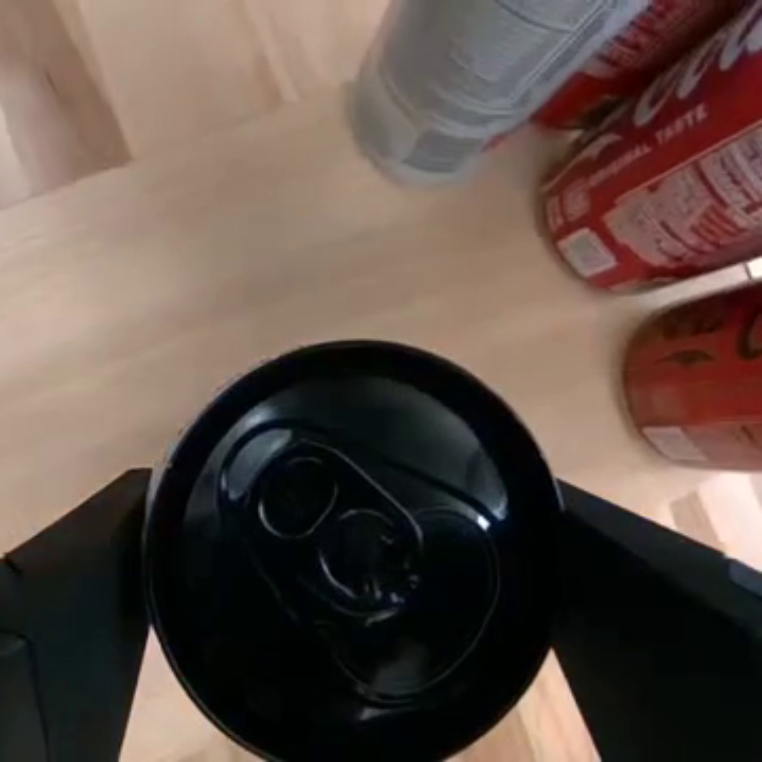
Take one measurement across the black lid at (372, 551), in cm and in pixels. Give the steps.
Real span ≈ 5.4 cm
Edge pixels: (144, 551), (551, 551)
Span in pixels = 551 - 144 = 407 px
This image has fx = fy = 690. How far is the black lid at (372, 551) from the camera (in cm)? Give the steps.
Depth = focal length * real span / span in pixels = 690 * 5.4 / 407 = 9.2 cm
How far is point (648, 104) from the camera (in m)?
0.200
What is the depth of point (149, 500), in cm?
8.8
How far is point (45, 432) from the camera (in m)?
0.233
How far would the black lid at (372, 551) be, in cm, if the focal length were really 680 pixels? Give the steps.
Depth = focal length * real span / span in pixels = 680 * 5.4 / 407 = 9.0 cm
